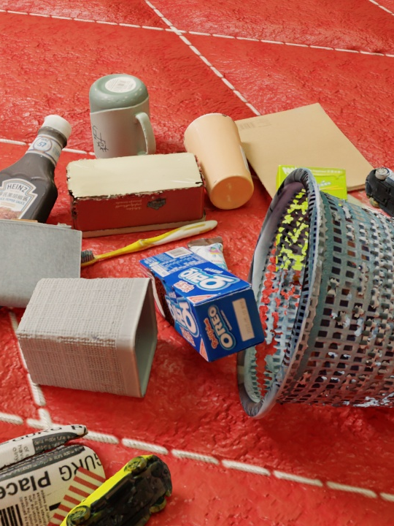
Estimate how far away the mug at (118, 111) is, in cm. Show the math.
Opposite edges: (122, 73), (122, 156)
Real size ≈ 11.5 cm
Apparent size = 156 − 73 = 83 px
Focal length ≈ 670 px
Depth = focal length × real size / apparent size = 670 × 11.5 / 83 = 92.8 cm
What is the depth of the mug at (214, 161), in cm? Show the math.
Opposite edges: (205, 114), (232, 209)
Real size ≈ 13.1 cm
Apparent size = √((232 − 205)² + (209 − 114)²) = 99 px
Depth = focal length × real size / apparent size = 670 × 13.1 / 99 = 88.7 cm
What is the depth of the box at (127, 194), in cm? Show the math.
Opposite edges: (70, 201), (204, 187)
Real size ≈ 16.9 cm
Apparent size = √((204 − 70)² + (201 − 187)²) = 135 px
Depth = focal length × real size / apparent size = 670 × 16.9 / 135 = 83.9 cm
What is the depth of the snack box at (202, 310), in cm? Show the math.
Opposite edges: (181, 246), (222, 357)
Real size ≈ 11.4 cm
Apparent size = √((222 − 181)² + (357 − 246)²) = 118 px
Depth = focal length × real size / apparent size = 670 × 11.4 / 118 = 64.7 cm
